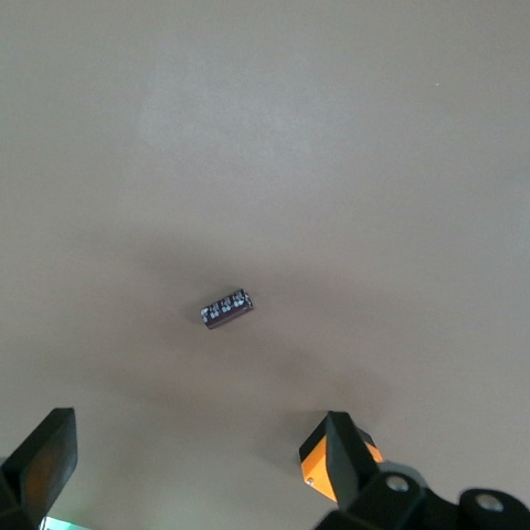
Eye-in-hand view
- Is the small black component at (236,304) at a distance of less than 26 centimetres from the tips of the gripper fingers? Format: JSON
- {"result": false}
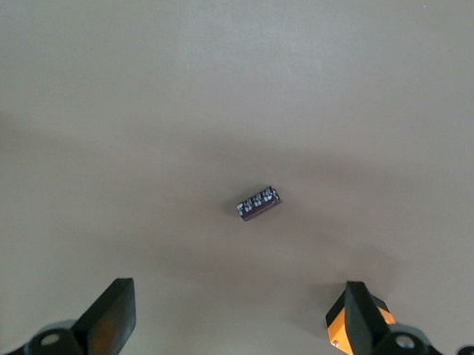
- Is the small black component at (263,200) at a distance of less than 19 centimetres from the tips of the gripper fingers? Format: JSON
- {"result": false}
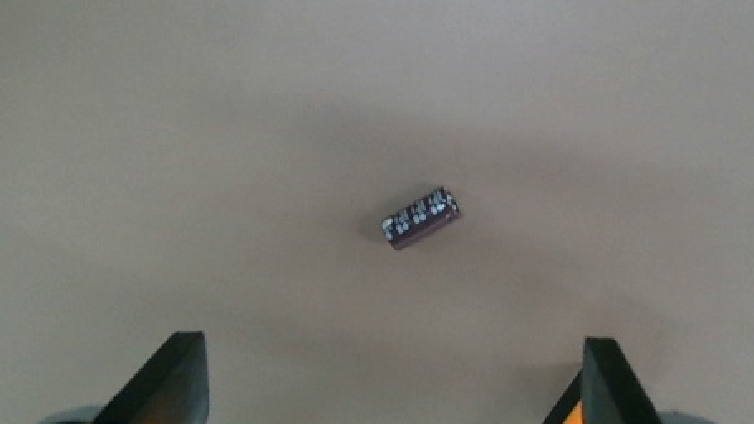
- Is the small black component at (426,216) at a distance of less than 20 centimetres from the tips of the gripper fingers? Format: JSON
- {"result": false}
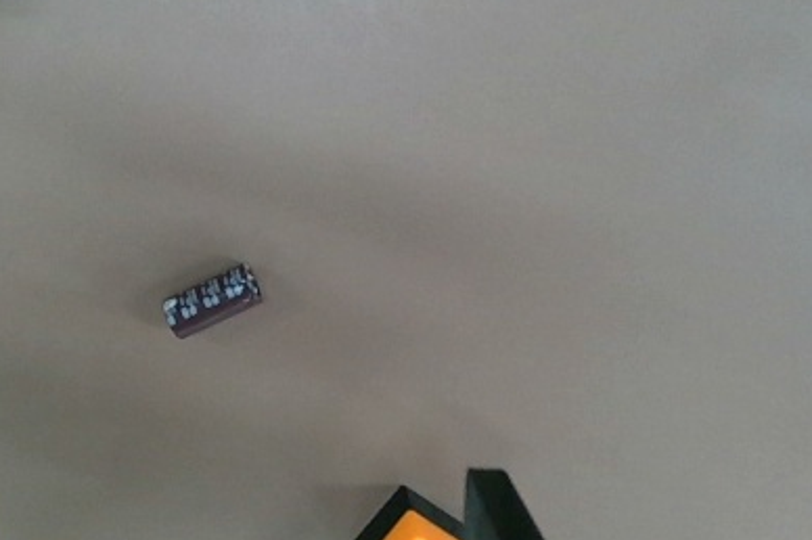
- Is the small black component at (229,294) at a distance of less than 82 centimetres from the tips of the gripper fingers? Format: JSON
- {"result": true}
